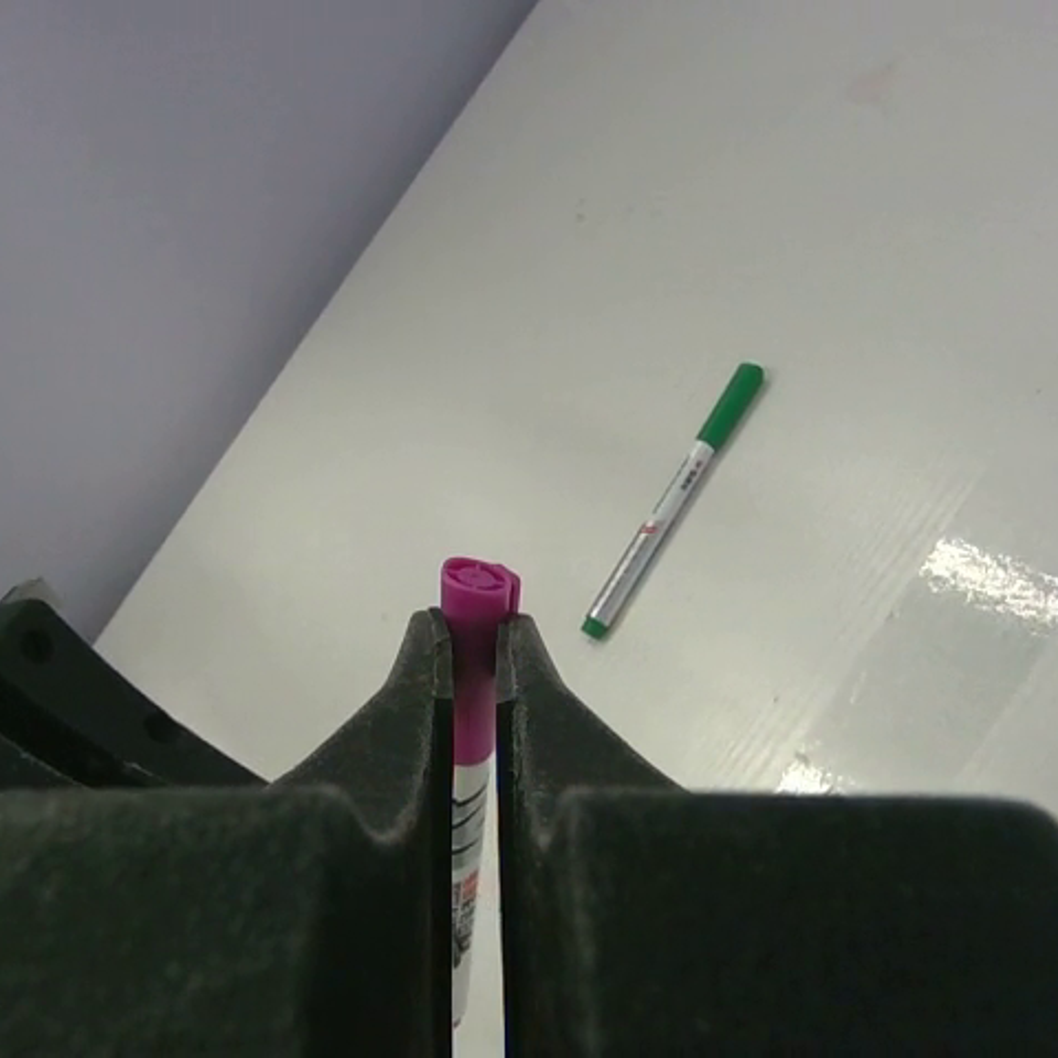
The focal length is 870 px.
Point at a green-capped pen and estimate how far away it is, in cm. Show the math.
Location: (746, 384)
Edge pixels: (590, 636), (756, 366)
Span in pixels = sqrt((756 - 590)^2 + (636 - 366)^2) = 317 px
Real span: about 14.2 cm
Depth = focal length * real span / span in pixels = 870 * 14.2 / 317 = 39.0 cm
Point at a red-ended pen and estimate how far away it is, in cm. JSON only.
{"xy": [477, 589], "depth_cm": 14.0}
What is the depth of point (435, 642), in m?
0.126
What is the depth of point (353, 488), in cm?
56.8
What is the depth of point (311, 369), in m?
0.683
